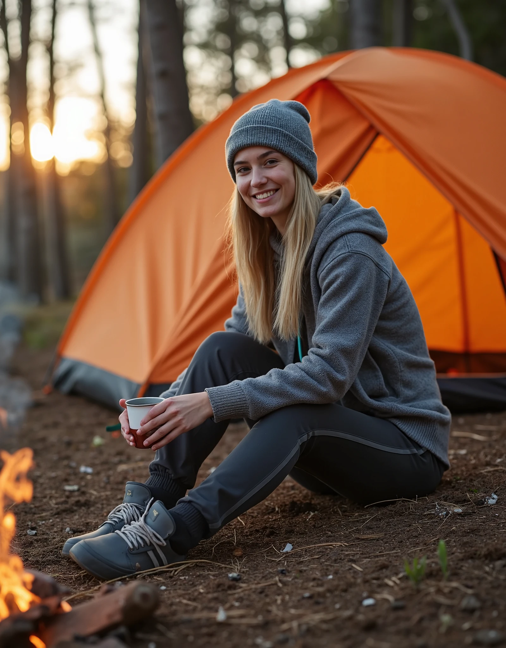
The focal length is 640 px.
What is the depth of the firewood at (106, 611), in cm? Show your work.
Edge pixels: (43, 642), (158, 591)
Real size ≈ 27.8 cm
Size in pixels = √((158 − 43)² + (642 − 591)²) = 126 px
Distance from the camera = focal length × real size / size in pixels = 640 × 27.8 / 126 = 141.2 cm
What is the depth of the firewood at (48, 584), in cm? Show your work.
Edge pixels: (26, 569), (66, 594)
Real size ≈ 11.1 cm
Size in pixels = √((66 − 26)² + (594 − 569)²) = 47 px
Distance from the camera = focal length × real size / size in pixels = 640 × 11.1 / 47 = 151.1 cm
